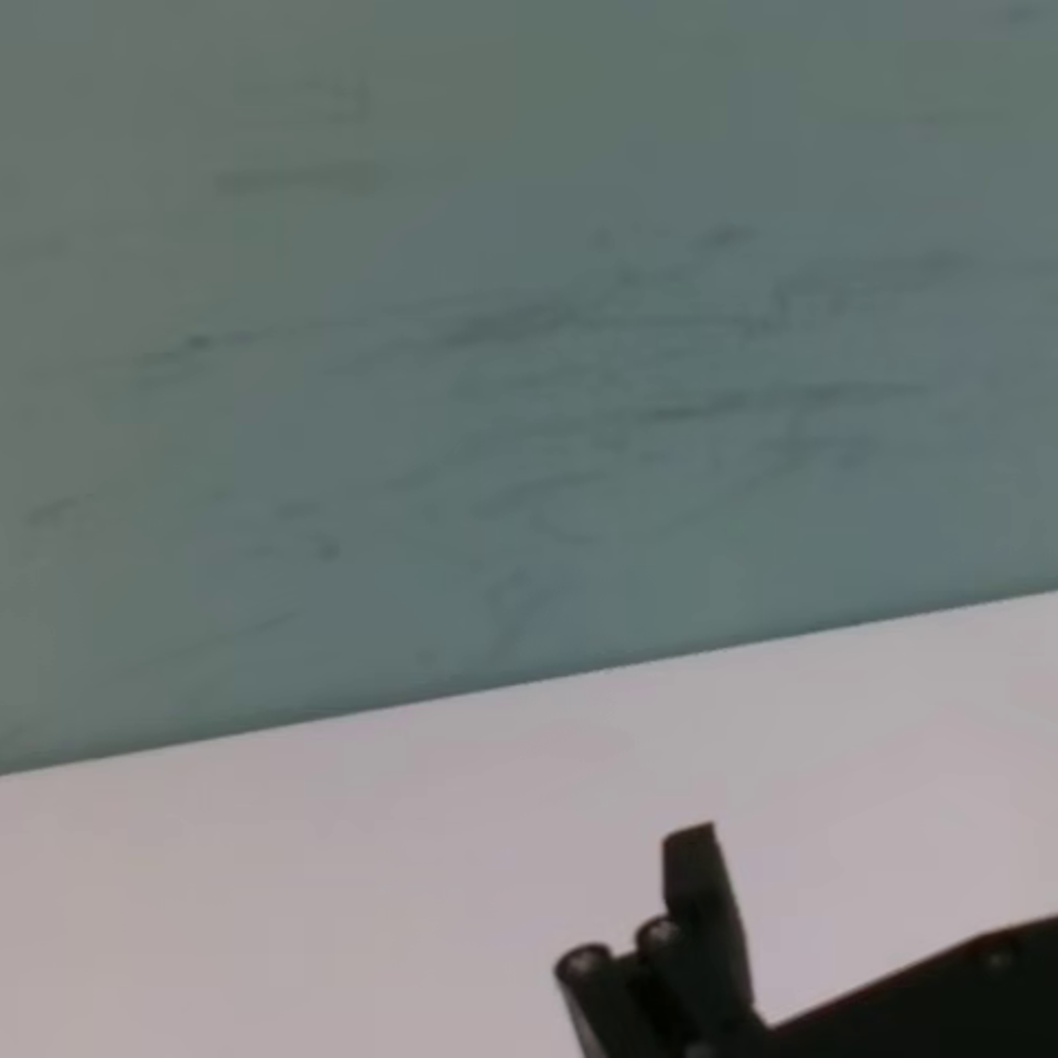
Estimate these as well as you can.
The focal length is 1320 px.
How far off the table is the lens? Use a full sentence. The lens's height over the table is 0.223 metres.
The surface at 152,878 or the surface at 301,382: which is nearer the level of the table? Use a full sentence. The one that's lower is the surface at 152,878.
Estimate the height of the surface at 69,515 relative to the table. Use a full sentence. Measured up from the table, the surface at 69,515 is at 0.103 metres.
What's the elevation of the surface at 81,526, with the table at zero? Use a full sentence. Relative to the table, the height of the surface at 81,526 is 0.098 metres.
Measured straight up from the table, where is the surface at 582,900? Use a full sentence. The surface at 582,900 is 0.000 metres above the table.
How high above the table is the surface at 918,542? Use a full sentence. Measured up from the table, the surface at 918,542 is at 0.028 metres.
